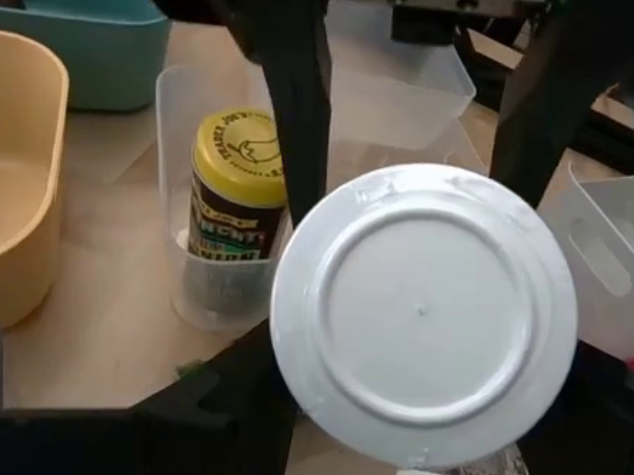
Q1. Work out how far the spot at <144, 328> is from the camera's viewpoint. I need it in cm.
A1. 25.2cm

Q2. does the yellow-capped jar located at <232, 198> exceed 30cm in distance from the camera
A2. No

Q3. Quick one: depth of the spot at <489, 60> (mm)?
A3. 523mm

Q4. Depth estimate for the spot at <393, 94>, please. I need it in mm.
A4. 361mm

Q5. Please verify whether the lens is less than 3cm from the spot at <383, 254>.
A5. No

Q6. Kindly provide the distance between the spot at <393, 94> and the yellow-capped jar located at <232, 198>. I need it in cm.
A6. 22.0cm

